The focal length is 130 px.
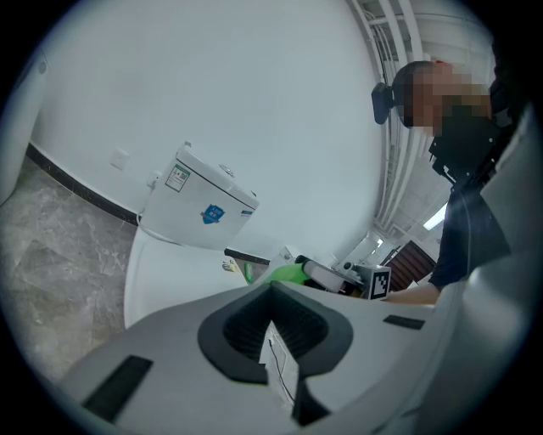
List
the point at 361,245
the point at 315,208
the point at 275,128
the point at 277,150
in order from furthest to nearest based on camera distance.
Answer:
the point at 361,245, the point at 315,208, the point at 277,150, the point at 275,128

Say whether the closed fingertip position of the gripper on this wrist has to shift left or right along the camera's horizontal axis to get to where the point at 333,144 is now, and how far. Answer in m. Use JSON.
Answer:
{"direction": "right", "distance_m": 0.594}

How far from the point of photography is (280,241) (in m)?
1.616

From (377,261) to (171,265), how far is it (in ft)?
22.646

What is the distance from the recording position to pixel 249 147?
765mm

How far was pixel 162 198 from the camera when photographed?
31.0 centimetres

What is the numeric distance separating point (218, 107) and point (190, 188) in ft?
1.769

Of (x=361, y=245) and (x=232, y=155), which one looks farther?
(x=361, y=245)

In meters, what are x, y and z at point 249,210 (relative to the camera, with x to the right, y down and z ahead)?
(-0.092, -0.029, 0.516)

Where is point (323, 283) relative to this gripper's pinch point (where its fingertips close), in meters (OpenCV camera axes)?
(0.085, 0.067, 0.100)

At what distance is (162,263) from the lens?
249mm

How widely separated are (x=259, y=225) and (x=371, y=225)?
17.125 ft

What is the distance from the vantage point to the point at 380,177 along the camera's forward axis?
7.547 feet

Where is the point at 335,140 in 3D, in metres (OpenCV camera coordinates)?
(0.628, -0.766, 1.088)

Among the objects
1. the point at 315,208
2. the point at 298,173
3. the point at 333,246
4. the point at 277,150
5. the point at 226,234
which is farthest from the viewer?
the point at 333,246

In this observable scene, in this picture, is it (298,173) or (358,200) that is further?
(358,200)

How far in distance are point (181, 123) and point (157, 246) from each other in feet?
2.050

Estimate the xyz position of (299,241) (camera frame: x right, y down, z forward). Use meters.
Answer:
(0.416, 0.369, 1.893)

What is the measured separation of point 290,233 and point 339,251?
10.298 ft

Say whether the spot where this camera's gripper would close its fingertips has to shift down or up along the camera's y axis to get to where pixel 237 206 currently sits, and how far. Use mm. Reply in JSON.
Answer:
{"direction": "up", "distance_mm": 96}

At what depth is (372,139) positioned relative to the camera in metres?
1.408

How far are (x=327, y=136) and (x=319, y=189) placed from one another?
0.574 m

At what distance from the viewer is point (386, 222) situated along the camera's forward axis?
11.341 feet

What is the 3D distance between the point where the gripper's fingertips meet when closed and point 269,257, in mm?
1668

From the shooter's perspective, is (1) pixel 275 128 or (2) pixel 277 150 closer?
(1) pixel 275 128

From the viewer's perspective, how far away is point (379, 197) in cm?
293.4

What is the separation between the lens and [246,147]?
75.3 cm
